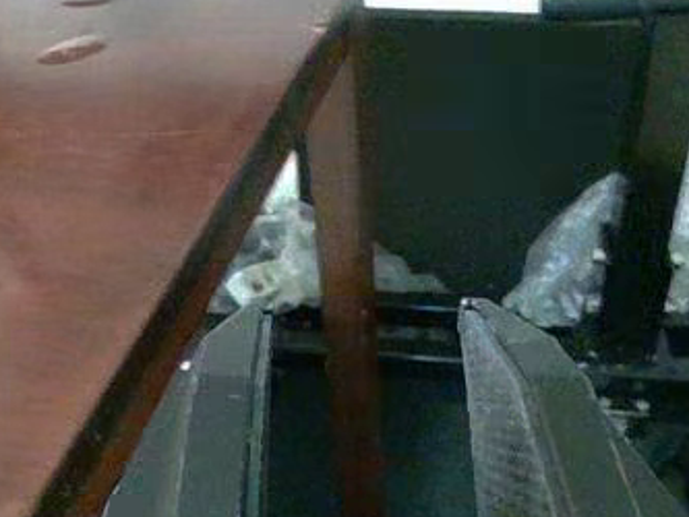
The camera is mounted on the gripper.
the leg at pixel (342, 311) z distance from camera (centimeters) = 73.1
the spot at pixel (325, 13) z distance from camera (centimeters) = 49.2
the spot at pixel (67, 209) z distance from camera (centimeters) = 34.6
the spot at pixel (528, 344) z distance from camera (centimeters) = 9.4
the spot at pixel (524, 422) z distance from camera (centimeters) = 8.4
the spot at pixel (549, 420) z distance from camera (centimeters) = 8.3
